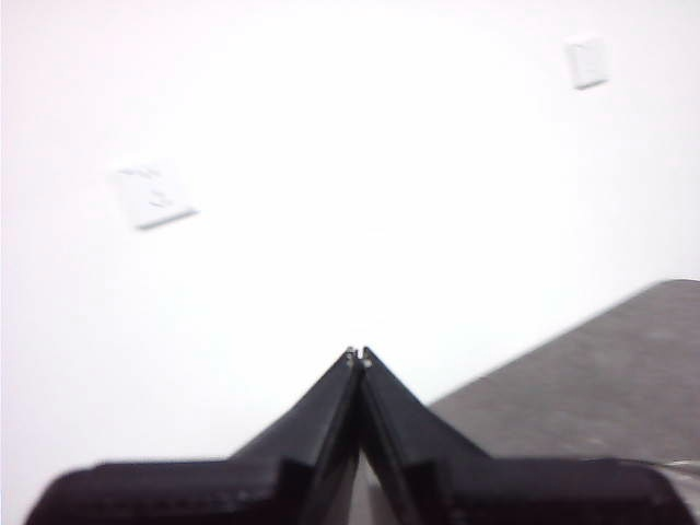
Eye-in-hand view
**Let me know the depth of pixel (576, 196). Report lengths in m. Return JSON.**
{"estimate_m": 0.997}

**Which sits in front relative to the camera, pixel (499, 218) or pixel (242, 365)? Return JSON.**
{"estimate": "pixel (242, 365)"}

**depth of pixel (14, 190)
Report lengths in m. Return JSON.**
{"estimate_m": 0.657}

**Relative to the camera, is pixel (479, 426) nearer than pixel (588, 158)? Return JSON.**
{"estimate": true}

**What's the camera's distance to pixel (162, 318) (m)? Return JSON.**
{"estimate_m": 0.744}

